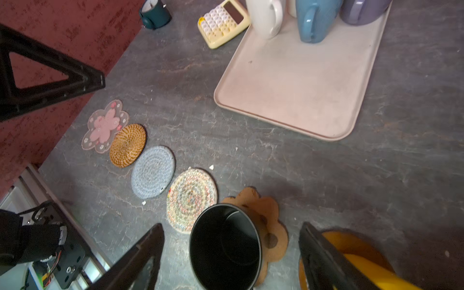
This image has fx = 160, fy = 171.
fingertip-to-blue cup @ x=316, y=12 displacement: Right by 15.4 centimeters; up by 14.6 centimeters; forward by 27.8 centimeters.
TCP approach offset of the tray @ x=293, y=83: 27.7 centimeters.
offset from gripper axis to the tray @ x=293, y=83: Right by 13.4 centimeters; up by 3.6 centimeters.
